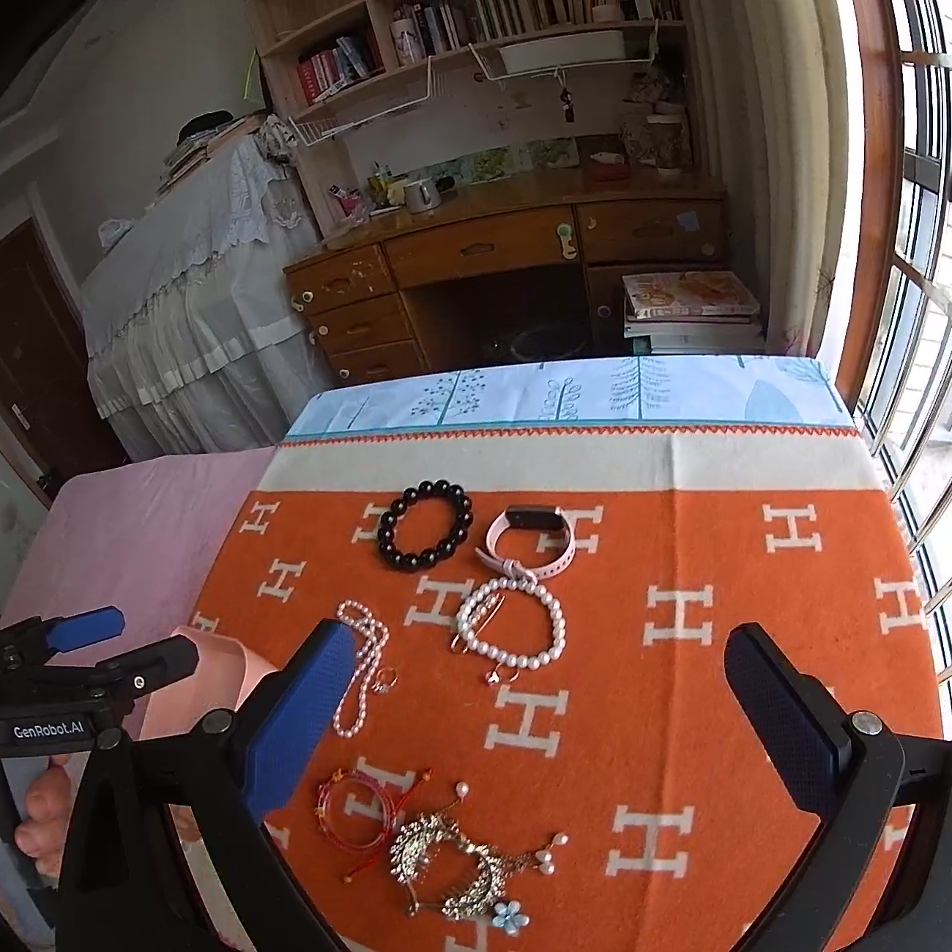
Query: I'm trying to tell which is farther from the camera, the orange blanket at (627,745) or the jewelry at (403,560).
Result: jewelry
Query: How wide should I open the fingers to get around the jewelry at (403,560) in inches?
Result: 3.6
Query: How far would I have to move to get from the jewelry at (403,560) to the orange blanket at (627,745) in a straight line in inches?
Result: 8.6
